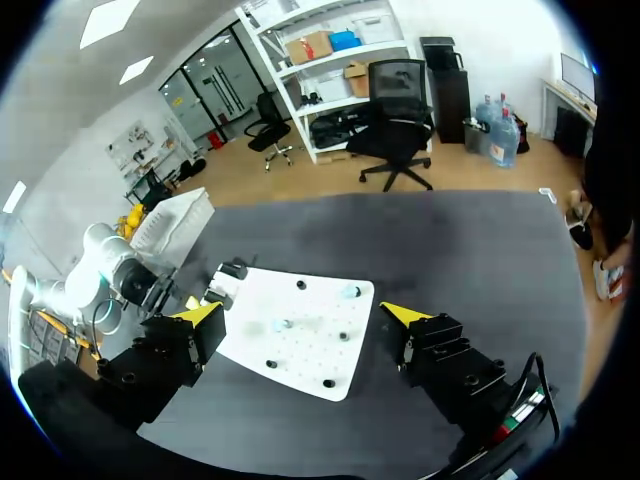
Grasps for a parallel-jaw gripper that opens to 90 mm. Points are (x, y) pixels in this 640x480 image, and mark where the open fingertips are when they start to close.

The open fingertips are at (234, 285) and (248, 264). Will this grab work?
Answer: Yes

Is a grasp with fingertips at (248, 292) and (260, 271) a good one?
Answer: No

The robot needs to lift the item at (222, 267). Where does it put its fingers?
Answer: [[230, 283], [242, 262]]

